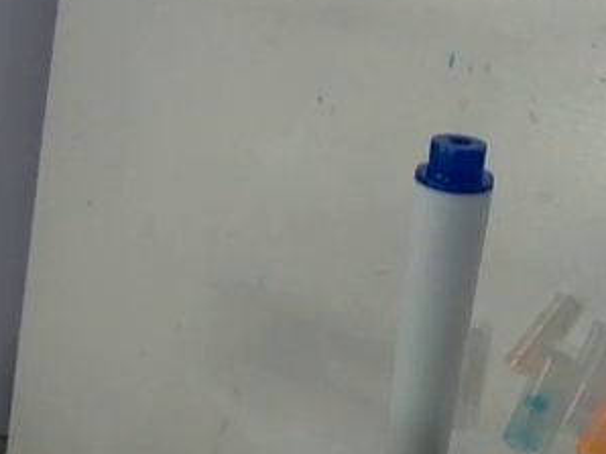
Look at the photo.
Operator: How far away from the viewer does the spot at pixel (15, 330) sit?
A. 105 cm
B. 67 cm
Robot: B
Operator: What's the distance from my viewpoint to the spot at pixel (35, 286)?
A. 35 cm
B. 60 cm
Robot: B
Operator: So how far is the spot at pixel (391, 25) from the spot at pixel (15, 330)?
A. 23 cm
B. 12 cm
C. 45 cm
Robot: C
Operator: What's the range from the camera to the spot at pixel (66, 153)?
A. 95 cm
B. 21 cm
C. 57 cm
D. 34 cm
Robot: C
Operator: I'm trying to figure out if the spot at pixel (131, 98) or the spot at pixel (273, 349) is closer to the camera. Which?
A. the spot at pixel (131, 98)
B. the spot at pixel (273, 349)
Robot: B
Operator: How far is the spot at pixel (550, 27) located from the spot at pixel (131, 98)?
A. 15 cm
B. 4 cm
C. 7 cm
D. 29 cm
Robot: D
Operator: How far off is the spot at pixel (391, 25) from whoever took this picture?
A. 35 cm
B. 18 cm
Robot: A
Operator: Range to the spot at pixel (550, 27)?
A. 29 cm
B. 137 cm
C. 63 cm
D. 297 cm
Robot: A
